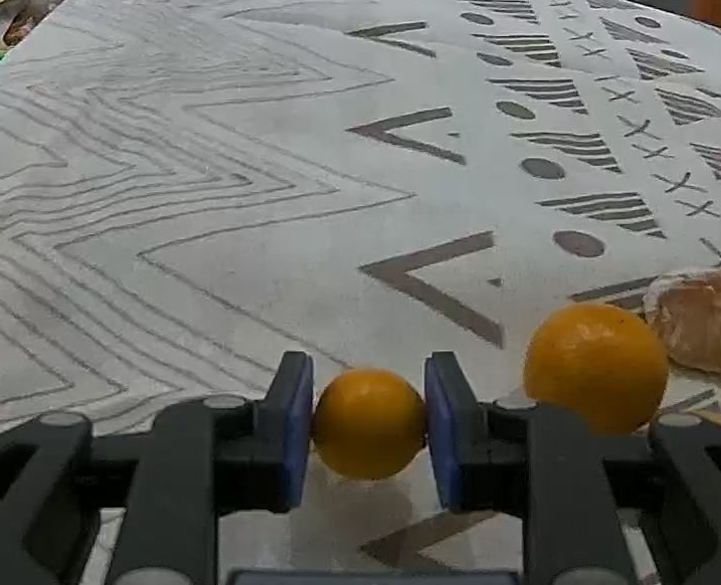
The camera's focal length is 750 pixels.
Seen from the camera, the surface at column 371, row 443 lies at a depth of 0.13 m.
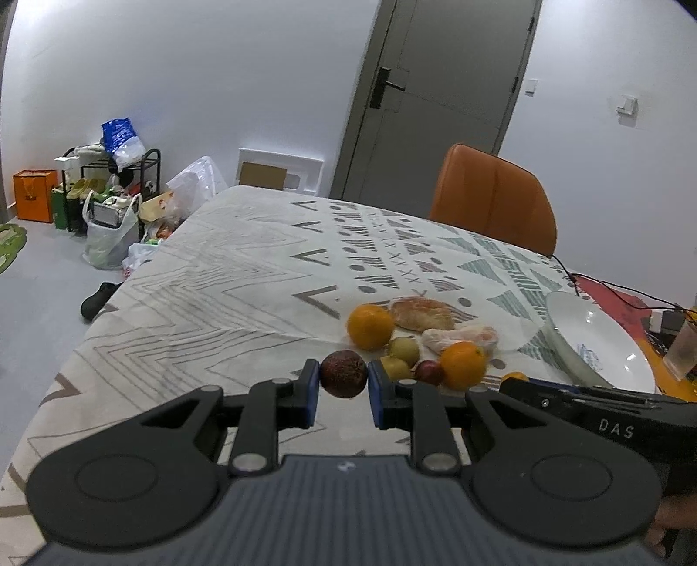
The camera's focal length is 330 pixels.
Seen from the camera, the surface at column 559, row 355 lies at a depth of 0.32 m.
